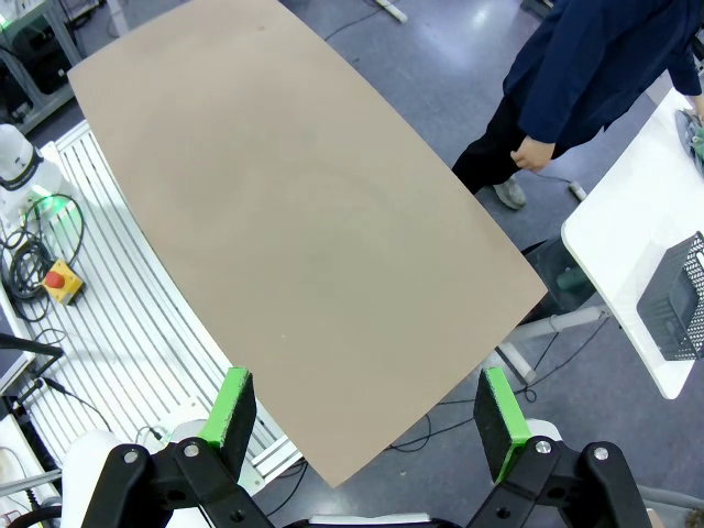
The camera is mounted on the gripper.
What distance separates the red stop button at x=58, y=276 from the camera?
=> about 70.3 cm
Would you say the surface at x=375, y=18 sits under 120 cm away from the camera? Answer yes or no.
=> no
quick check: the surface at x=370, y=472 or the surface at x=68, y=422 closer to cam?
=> the surface at x=68, y=422
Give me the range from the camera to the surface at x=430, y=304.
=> about 75.4 cm
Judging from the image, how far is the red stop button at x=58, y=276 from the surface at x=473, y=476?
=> about 167.7 cm
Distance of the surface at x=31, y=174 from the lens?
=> about 70.7 cm
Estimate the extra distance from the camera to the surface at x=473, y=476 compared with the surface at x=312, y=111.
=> about 70.2 cm
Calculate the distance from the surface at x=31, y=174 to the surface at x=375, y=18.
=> about 214.9 cm
